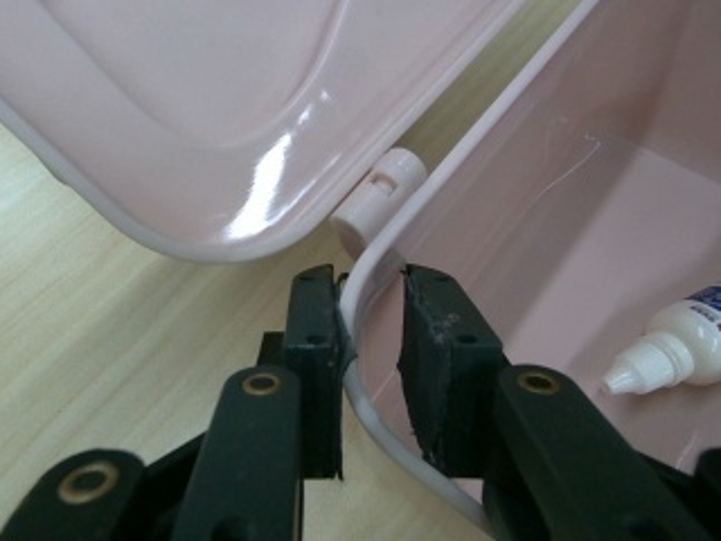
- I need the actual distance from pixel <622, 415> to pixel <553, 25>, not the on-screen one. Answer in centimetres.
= 23.0
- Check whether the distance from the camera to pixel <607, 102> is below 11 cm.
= no
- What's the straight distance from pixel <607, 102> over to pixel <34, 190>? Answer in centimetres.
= 29.1
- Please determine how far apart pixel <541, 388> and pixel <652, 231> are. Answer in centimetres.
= 20.2
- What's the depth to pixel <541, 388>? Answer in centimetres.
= 6.9
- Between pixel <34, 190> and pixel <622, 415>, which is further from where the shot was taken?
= pixel <34, 190>
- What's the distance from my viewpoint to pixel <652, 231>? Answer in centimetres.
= 23.5
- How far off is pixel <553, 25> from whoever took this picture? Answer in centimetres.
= 30.1
